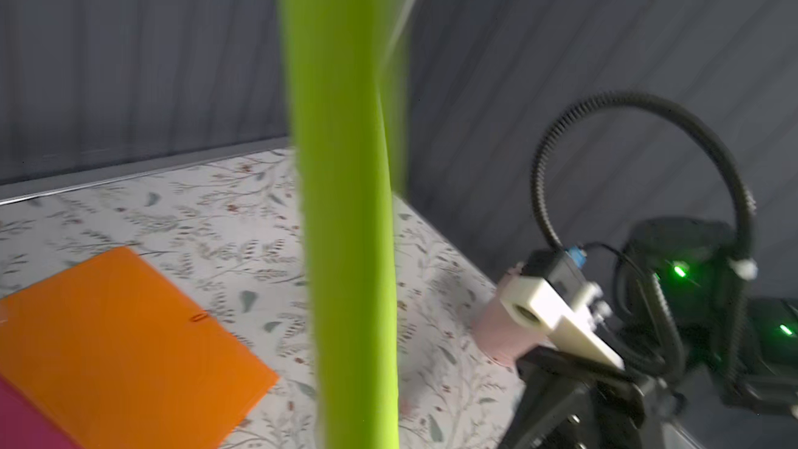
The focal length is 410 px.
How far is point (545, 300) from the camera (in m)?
0.27
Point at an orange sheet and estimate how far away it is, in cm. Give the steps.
Pixel: (138, 375)
Opposite edges: (36, 284), (217, 445)
Span in the image = √((217 - 36)² + (445 - 284)²) = 242 px
Real span ≈ 21.1 cm
Depth = focal length · real span / span in the image = 410 · 21.1 / 242 = 35.7 cm
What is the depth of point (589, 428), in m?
0.29
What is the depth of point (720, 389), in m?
0.32
